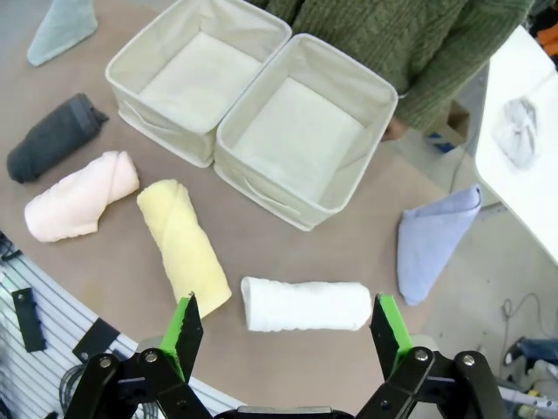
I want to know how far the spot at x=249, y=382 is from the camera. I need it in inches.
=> approx. 20.2 inches
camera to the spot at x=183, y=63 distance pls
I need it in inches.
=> approx. 23.0 inches
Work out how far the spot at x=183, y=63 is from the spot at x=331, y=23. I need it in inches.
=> approx. 12.3 inches
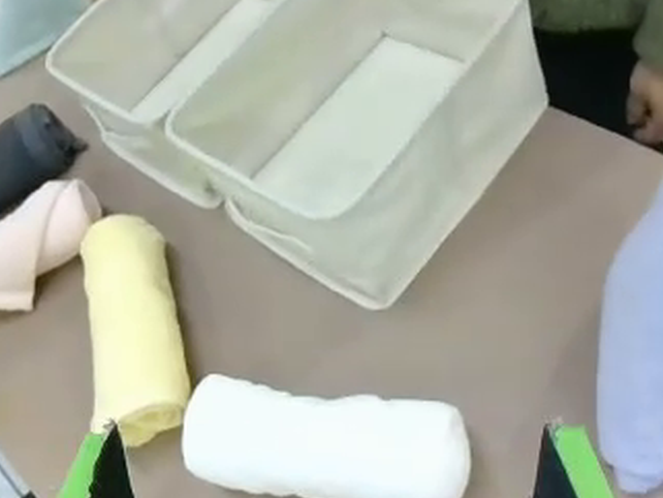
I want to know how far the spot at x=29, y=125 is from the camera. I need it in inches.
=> approx. 32.3 inches
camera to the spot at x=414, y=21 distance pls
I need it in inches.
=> approx. 29.4 inches
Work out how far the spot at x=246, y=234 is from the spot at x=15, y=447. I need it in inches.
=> approx. 12.5 inches
